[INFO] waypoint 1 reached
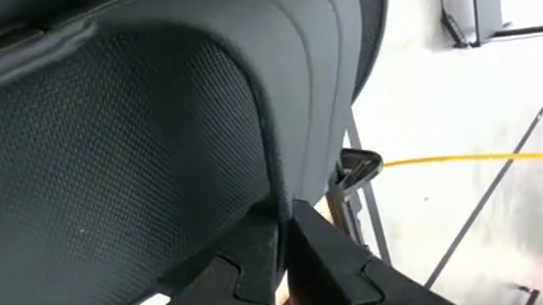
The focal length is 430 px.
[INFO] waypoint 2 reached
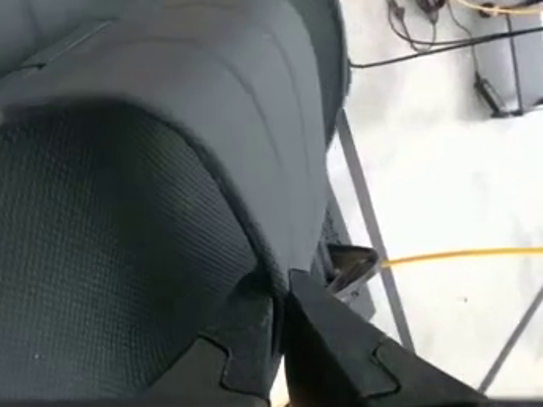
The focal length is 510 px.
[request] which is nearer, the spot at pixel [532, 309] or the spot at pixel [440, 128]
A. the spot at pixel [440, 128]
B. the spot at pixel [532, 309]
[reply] A
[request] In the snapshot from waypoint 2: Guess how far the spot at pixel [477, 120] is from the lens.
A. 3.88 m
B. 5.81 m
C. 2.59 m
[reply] C
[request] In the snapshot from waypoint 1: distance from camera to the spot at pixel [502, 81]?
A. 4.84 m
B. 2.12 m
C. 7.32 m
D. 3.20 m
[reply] D
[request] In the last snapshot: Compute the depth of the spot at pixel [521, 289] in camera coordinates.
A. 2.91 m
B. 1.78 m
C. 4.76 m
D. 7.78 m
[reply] A
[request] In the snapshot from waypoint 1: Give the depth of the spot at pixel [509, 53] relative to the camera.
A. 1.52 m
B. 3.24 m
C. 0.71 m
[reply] B
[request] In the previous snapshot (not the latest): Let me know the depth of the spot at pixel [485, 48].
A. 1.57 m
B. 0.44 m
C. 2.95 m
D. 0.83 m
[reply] C
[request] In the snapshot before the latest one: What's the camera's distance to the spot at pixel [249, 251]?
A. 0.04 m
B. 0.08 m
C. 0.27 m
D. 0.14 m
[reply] B
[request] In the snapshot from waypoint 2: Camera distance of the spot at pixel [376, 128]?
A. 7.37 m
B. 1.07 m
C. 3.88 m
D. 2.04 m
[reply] D
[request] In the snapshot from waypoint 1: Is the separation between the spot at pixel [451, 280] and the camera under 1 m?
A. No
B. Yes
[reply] A
